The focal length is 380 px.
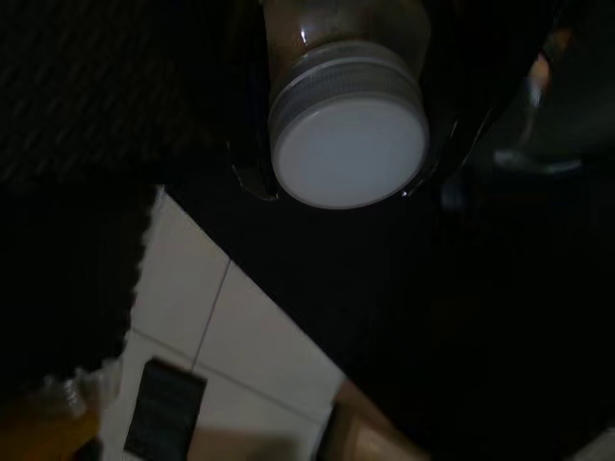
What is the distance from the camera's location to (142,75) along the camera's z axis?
1.628ft

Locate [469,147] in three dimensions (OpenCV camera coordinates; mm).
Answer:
(32, -19, 76)

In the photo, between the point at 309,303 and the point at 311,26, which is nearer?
the point at 311,26

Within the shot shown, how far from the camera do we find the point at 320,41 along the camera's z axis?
7.2cm

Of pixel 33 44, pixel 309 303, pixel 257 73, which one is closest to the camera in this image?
pixel 257 73

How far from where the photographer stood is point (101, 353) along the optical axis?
749 mm

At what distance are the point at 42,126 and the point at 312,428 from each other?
66.7cm

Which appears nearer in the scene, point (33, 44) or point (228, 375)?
point (33, 44)

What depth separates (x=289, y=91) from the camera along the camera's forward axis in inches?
2.83

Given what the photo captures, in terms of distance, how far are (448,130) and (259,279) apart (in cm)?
66.3

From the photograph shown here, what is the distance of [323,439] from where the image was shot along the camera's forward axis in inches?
28.93

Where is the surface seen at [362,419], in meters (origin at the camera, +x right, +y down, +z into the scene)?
(0.093, 0.311, 0.658)

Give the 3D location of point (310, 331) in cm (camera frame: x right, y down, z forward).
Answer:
(0.3, 17.2, 71.3)

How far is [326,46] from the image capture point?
0.071 m

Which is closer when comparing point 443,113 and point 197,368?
point 443,113

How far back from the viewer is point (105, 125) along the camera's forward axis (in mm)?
469

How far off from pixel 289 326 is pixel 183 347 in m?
0.235

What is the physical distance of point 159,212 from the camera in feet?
2.437

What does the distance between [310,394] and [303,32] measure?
740 mm

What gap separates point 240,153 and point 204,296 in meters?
0.709

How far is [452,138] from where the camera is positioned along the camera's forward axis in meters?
0.076

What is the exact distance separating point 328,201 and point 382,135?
0.062ft

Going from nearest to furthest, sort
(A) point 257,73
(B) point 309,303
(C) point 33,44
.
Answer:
(A) point 257,73 → (C) point 33,44 → (B) point 309,303
